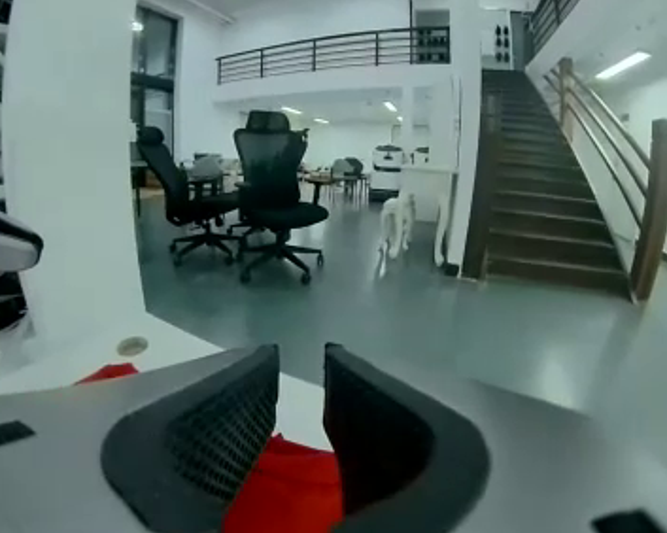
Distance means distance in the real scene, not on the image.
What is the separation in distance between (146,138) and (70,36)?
174.0 cm

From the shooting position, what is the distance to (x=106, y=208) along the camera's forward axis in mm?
508

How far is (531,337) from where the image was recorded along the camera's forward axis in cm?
136.7

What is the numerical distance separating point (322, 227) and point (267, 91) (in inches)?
174.56

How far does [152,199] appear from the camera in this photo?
13.260ft

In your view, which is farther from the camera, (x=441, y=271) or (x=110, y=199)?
(x=441, y=271)

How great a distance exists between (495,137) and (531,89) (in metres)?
3.558

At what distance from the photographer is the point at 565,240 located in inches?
77.84

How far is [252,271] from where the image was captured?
6.491 feet

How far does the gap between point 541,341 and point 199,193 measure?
2251mm

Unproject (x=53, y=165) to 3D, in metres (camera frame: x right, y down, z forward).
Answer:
(-0.536, -0.168, 0.372)

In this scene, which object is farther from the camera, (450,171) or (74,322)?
(450,171)

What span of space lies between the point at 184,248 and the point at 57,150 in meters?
1.705

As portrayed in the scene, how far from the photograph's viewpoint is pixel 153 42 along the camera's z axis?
4350mm

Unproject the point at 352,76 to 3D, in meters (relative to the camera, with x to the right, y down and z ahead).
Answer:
(0.464, -3.848, 4.994)

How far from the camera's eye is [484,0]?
14.293 feet

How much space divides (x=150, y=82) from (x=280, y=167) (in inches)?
219.83

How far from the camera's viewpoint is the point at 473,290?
1870mm

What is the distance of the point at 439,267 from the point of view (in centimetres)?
221.5

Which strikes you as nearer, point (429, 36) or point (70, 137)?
point (70, 137)

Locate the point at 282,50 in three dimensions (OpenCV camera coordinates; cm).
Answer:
(-108.3, -481.1, 511.7)

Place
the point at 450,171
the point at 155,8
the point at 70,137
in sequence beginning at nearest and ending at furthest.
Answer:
the point at 70,137 → the point at 450,171 → the point at 155,8

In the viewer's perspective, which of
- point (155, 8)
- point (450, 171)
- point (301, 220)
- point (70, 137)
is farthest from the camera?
point (155, 8)
